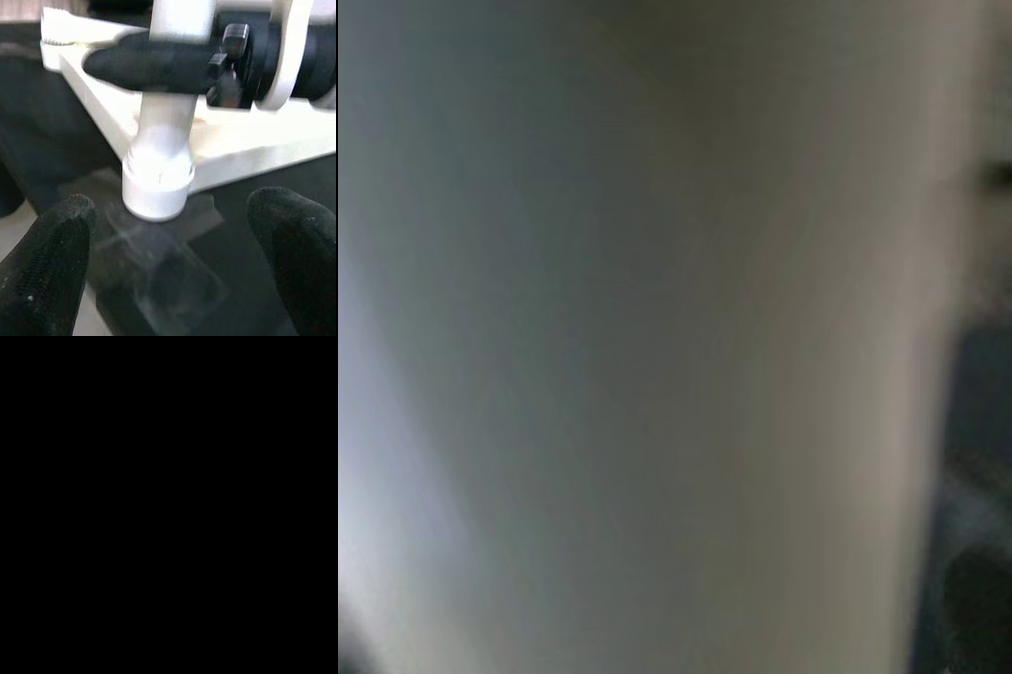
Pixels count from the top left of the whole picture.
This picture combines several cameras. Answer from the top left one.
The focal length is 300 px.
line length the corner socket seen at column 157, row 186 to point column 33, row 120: 7 inches
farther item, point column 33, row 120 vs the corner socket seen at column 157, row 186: Point column 33, row 120
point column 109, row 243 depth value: 8 inches
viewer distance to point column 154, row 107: 7 inches
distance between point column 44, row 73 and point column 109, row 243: 12 inches
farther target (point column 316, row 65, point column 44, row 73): Point column 44, row 73
